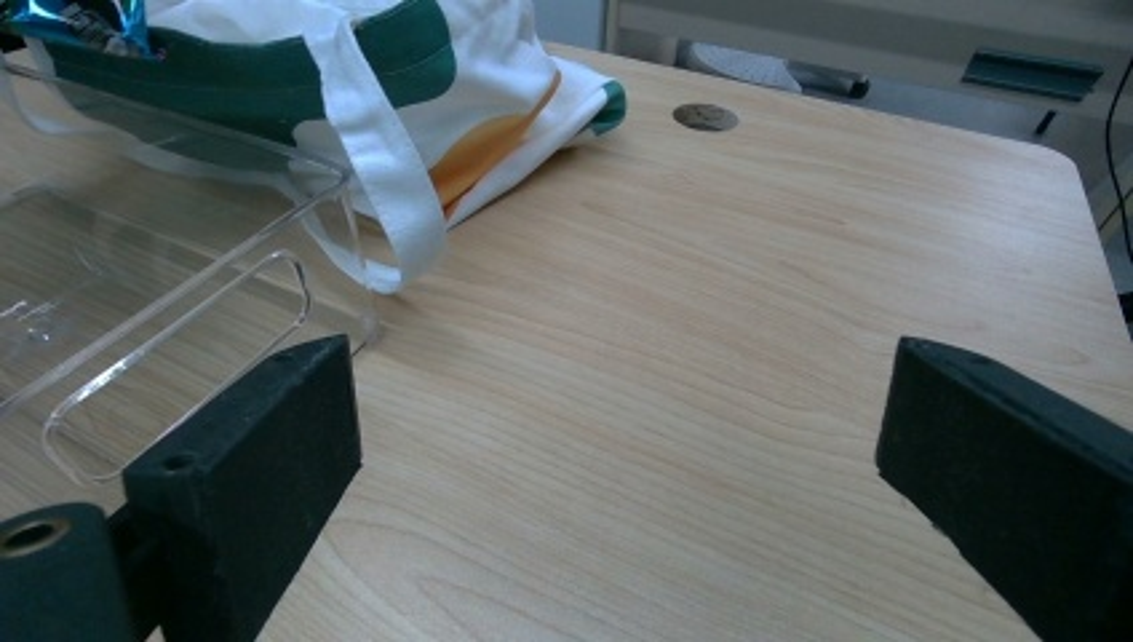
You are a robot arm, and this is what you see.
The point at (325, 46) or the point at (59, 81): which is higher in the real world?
It's the point at (325, 46).
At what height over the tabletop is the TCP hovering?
The tips are 4.0 in up.
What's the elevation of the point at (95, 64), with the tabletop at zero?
Its height is 3.3 in.
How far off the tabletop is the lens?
The camera is at 7.2 in.
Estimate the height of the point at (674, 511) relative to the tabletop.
It's 0.0 in up.
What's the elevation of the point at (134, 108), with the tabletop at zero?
Its height is 2.6 in.
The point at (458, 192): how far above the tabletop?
Its height is 0.6 in.
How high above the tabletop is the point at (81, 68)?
It's 3.2 in up.
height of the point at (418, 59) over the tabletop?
Its height is 3.6 in.
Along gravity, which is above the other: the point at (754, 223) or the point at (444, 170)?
It's the point at (444, 170).
